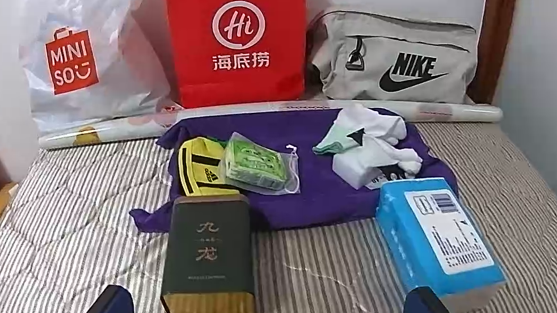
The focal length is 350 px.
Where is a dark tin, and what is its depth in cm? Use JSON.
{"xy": [210, 258], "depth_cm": 29.7}
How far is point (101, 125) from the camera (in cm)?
52.1
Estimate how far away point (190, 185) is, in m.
0.400
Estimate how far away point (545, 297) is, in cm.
31.3
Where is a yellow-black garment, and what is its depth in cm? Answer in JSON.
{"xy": [198, 168], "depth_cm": 43.0}
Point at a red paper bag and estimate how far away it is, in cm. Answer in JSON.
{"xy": [238, 26], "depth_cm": 52.0}
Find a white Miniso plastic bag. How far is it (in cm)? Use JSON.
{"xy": [82, 43], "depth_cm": 43.8}
